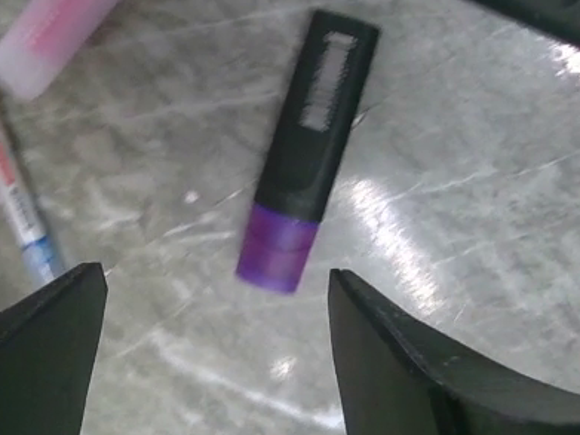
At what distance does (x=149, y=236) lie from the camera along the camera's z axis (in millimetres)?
243

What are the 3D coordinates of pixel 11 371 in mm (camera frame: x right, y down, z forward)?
(-44, 24, 88)

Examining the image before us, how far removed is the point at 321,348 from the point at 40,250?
0.128 m

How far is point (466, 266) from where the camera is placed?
0.775 feet

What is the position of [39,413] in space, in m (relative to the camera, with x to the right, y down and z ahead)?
(-0.045, 0.035, 0.101)

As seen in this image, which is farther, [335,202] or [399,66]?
[335,202]

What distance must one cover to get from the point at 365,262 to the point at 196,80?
0.098 metres

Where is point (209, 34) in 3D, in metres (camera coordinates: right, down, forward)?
(-0.030, -0.067, 0.211)

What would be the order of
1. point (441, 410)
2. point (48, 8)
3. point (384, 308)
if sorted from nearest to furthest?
point (441, 410), point (384, 308), point (48, 8)

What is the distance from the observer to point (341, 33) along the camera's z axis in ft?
0.643

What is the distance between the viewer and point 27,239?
9.27 inches

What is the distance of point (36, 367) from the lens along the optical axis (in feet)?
0.325

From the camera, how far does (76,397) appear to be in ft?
0.406

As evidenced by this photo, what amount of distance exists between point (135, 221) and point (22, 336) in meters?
0.150

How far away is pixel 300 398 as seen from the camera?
0.873 feet

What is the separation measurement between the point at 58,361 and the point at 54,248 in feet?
0.488

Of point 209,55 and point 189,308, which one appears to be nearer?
point 209,55

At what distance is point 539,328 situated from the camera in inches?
9.58

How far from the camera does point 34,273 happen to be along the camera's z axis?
9.55 inches

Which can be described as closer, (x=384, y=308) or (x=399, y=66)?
(x=384, y=308)

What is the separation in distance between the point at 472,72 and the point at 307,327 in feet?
0.398

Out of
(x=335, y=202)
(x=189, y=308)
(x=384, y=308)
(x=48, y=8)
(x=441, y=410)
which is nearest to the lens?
(x=441, y=410)

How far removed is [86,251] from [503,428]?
222 millimetres
